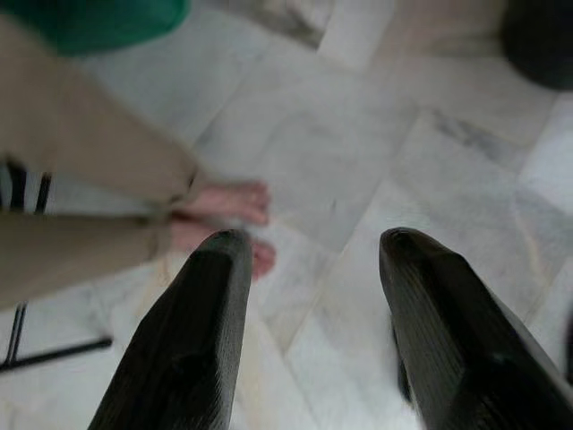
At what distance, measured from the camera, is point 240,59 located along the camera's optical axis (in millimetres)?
815

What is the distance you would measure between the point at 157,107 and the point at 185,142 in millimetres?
121

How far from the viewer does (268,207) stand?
28.59 inches

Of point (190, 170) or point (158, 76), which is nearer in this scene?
point (190, 170)

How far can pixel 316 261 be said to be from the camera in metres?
0.697

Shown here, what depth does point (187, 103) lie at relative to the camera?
83.7 centimetres

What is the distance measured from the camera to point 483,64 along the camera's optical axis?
0.733m

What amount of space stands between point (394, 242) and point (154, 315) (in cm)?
6.0

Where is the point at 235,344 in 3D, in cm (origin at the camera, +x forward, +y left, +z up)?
(7.9, 1.2, -2.9)

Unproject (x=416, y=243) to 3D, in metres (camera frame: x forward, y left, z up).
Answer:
(0.085, -0.030, -0.007)

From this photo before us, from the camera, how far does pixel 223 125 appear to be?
2.643 ft

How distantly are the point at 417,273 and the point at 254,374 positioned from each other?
691 millimetres

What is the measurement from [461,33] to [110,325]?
99.4cm

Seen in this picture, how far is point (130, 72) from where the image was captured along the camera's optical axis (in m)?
0.874

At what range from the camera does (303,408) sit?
2.192 feet

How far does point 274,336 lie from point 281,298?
0.072 m

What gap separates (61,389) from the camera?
83.0 cm

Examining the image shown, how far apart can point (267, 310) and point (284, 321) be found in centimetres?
3.9

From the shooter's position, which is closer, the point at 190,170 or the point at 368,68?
the point at 190,170

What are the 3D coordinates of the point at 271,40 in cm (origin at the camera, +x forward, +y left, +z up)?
(79.8, 3.8, 38.0)
